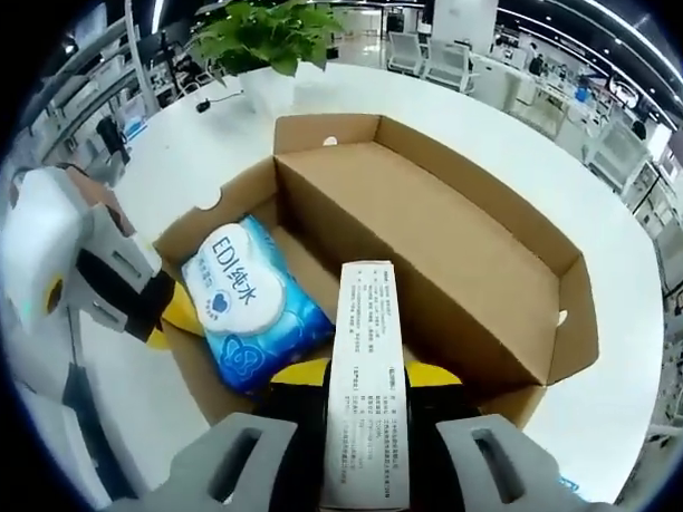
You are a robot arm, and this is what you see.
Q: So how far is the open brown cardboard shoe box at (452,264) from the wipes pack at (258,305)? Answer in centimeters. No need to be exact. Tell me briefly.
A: Just about 14 centimetres.
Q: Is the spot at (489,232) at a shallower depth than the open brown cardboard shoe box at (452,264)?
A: No.
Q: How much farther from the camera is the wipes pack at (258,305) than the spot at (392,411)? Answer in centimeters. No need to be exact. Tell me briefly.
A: Just about 9 centimetres.
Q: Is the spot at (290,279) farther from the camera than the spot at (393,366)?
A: Yes.
